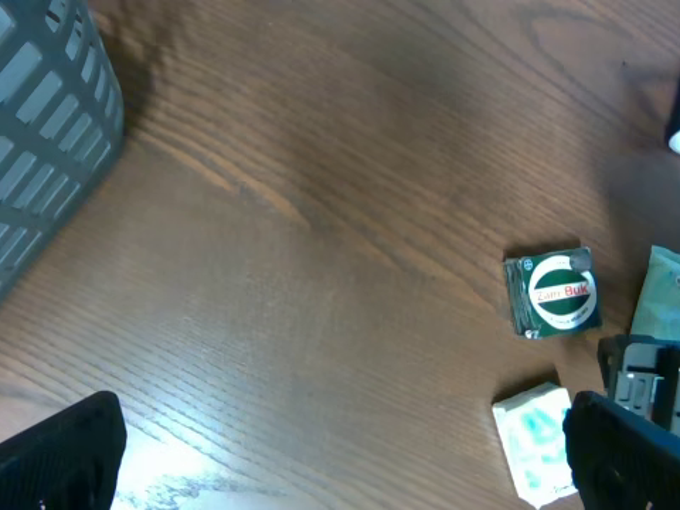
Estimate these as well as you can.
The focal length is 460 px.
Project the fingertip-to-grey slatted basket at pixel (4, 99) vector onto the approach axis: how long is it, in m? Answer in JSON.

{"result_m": 0.111}

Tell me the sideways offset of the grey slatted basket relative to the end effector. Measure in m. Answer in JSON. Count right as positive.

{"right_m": -0.128}

